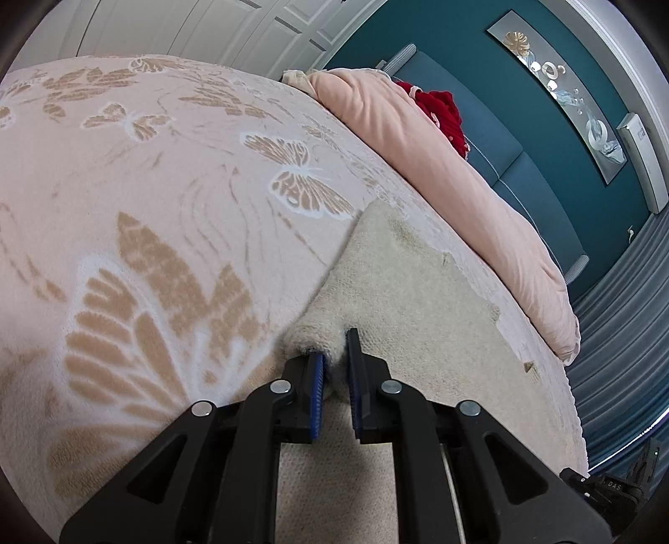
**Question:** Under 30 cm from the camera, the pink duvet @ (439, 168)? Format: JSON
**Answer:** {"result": false}

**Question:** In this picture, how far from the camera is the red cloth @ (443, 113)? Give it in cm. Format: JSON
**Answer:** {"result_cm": 85.6}

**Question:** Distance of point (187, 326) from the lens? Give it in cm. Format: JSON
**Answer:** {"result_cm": 7.8}

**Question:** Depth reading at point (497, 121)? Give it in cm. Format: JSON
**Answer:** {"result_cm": 116.6}

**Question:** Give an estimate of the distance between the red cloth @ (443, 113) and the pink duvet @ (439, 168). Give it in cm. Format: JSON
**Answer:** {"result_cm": 51.3}

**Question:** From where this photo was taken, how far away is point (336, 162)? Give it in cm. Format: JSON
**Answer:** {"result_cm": 30.5}

